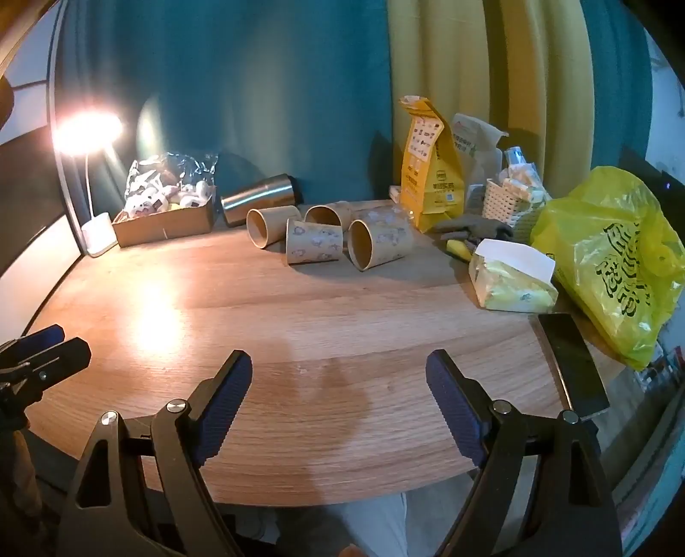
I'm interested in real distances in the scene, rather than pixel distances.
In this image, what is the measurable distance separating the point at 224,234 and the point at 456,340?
0.469 m

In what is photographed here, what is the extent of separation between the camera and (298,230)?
0.378m

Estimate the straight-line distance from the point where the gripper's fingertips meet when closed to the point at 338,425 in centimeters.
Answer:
12.5

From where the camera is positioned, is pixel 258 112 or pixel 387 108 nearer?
pixel 258 112

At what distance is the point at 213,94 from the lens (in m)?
0.432

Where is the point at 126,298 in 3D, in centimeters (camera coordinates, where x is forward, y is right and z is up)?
(34.1, -35.9, -2.9)

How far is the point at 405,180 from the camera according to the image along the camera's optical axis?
544 millimetres

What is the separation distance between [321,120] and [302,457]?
2.034 feet

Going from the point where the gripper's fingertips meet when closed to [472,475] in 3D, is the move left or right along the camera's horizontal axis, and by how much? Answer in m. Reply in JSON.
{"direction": "right", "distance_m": 0.116}

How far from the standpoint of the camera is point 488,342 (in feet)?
0.920

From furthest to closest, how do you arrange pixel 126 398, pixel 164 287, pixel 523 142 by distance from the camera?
1. pixel 523 142
2. pixel 164 287
3. pixel 126 398

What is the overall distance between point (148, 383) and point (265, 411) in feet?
0.489

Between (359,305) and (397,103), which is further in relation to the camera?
(397,103)

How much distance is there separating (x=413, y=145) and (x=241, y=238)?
400 millimetres

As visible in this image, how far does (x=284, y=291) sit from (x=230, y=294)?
8.1 centimetres

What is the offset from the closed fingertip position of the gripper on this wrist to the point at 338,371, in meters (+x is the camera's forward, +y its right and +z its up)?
(0.133, -0.002, -0.055)

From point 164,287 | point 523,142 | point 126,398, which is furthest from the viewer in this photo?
point 523,142

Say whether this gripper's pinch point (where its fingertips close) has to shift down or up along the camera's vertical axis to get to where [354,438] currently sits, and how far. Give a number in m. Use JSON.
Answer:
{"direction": "down", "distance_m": 0.100}

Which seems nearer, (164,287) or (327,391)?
(327,391)

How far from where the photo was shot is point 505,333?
28.8cm

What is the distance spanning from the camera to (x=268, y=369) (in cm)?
26.2

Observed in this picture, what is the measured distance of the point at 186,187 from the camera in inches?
19.59

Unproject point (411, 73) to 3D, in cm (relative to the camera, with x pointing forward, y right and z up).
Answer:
(46.0, 17.1, 48.8)

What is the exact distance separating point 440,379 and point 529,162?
0.657 meters

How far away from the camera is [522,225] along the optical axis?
39.6 centimetres

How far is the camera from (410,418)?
0.216 metres

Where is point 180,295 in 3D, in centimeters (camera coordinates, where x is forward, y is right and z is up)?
(35.5, -24.4, -2.1)
